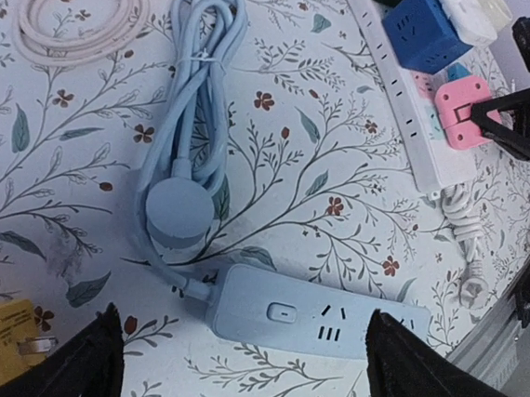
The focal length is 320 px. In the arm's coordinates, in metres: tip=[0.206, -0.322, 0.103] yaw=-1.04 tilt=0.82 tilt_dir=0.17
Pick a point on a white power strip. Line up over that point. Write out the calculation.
White power strip: at (262, 308)
Going straight down, the gripper lands at: (189, 303)
Error right in the picture ≈ 0.035 m
Error up in the picture ≈ -0.001 m
Picture right, in the arm's axes = (cos(yaw), sin(yaw)) = (cos(-1.04), sin(-1.04)) = (0.506, -0.862)
Picture up, in the arm's axes = (-sin(yaw), cos(yaw)) = (0.862, 0.506)
Move = error right × picture right + error up × picture up = 0.035 × (0.506, -0.862) + (-0.001) × (0.862, 0.506) = (0.017, -0.031) m
New position = tip + move = (0.206, -0.322) + (0.017, -0.031) = (0.223, -0.353) m
Length of the move = √(0.017² + (-0.031)²) = 0.035 m
Lined up before moving (within 0.02 m)? 0.035 ≥ 0.02, so no
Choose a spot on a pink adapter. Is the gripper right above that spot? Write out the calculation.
Pink adapter: at (457, 96)
Going straight down, the gripper lands at: (189, 303)
Error right in the picture ≈ 0.223 m
Error up in the picture ≈ 0.164 m
Picture right, in the arm's axes = (cos(yaw), sin(yaw)) = (cos(-1.04), sin(-1.04)) = (0.506, -0.862)
Picture up, in the arm's axes = (-sin(yaw), cos(yaw)) = (0.862, 0.506)
Move = error right × picture right + error up × picture up = 0.223 × (0.506, -0.862) + 0.164 × (0.862, 0.506) = (0.254, -0.109) m
New position = tip + move = (0.206, -0.322) + (0.254, -0.109) = (0.460, -0.431) m
Length of the move = √(0.254² + (-0.109)²) = 0.276 m
Lined up (within 0.02 m)? 0.276 ≥ 0.02, so no
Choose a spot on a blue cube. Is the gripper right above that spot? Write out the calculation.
Blue cube: at (421, 33)
Going straight down, the gripper lands at: (189, 303)
Error right in the picture ≈ 0.174 m
Error up in the picture ≈ 0.209 m
Picture right, in the arm's axes = (cos(yaw), sin(yaw)) = (cos(-1.04), sin(-1.04)) = (0.506, -0.862)
Picture up, in the arm's axes = (-sin(yaw), cos(yaw)) = (0.862, 0.506)
Move = error right × picture right + error up × picture up = 0.174 × (0.506, -0.862) + 0.209 × (0.862, 0.506) = (0.268, -0.044) m
New position = tip + move = (0.206, -0.322) + (0.268, -0.044) = (0.474, -0.366) m
Length of the move = √(0.268² + (-0.044)²) = 0.272 m
Lined up (within 0.02 m)? 0.272 ≥ 0.02, so no
